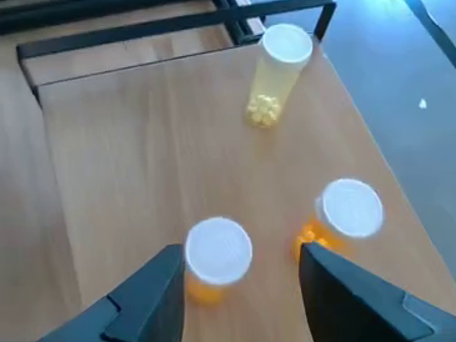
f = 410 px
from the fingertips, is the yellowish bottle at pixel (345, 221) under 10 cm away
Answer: yes
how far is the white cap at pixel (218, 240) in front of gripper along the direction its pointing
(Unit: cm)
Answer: 4.5 cm
